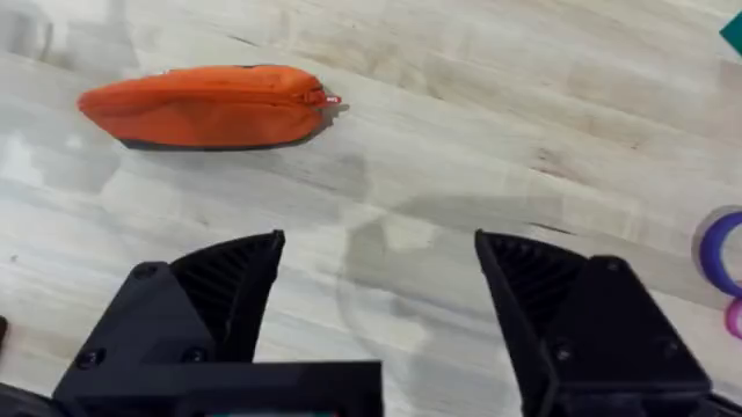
> I'm curious how wide the pouch is. Round it.
Around 8 centimetres.
